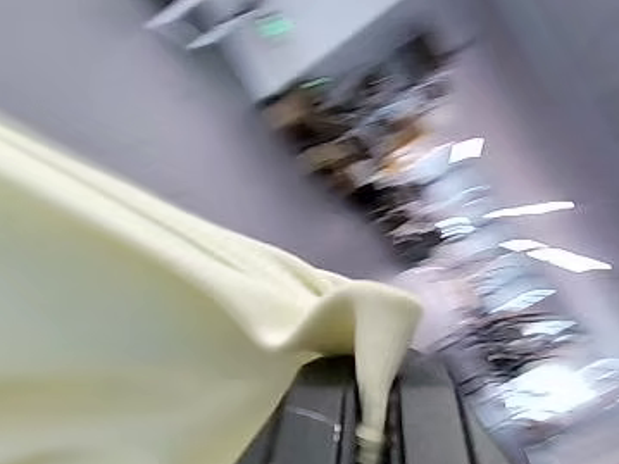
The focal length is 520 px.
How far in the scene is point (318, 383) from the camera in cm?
7.3

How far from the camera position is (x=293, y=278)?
0.092 meters

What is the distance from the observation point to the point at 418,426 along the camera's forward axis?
0.212ft

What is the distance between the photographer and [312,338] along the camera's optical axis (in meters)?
0.083

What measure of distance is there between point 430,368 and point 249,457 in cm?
2.9

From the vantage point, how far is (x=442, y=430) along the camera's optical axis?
0.064 metres

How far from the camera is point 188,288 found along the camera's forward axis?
0.094 m

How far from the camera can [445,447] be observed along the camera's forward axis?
6.1 cm

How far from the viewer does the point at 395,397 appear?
7.0 centimetres

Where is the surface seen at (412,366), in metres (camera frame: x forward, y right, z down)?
(0.075, 0.015, 0.020)

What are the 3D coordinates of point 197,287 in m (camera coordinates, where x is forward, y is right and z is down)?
(0.093, -0.019, 0.010)

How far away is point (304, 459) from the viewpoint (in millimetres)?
61

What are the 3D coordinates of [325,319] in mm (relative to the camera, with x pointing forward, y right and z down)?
(82, 2, 14)
